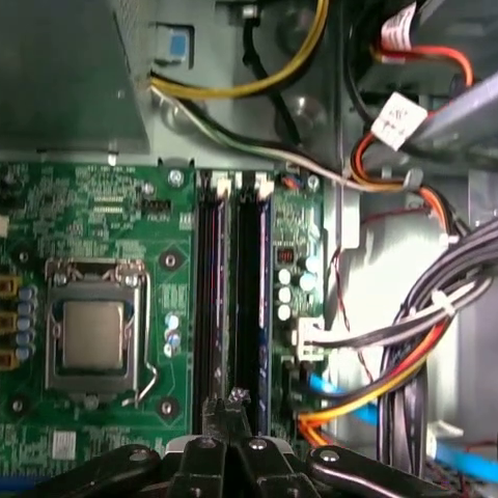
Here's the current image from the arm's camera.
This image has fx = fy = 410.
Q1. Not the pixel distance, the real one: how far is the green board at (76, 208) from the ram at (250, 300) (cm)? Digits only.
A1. 10.1

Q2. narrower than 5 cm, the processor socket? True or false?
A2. True

